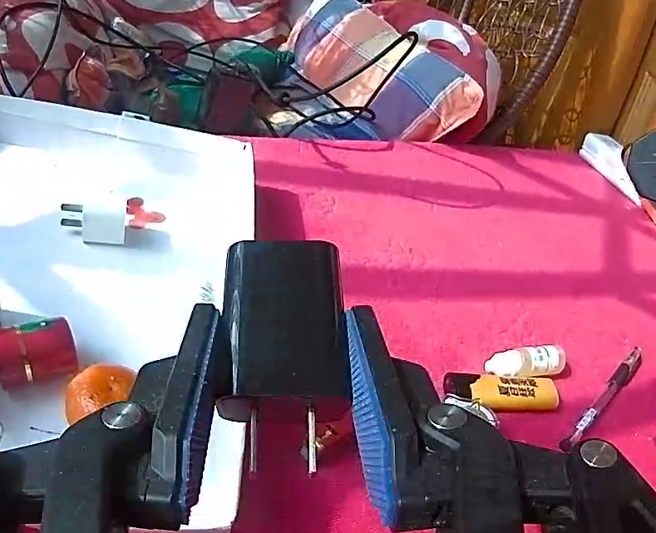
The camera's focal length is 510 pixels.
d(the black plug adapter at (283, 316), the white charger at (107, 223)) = 22.1 cm
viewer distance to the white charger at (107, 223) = 29.6 cm
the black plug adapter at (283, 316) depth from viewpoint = 11.9 cm
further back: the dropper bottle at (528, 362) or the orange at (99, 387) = The dropper bottle
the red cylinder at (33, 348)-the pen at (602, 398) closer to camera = The red cylinder
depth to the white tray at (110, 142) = 37.1 cm
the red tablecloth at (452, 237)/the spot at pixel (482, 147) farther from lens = The spot at pixel (482, 147)
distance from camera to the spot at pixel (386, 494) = 7.4 cm
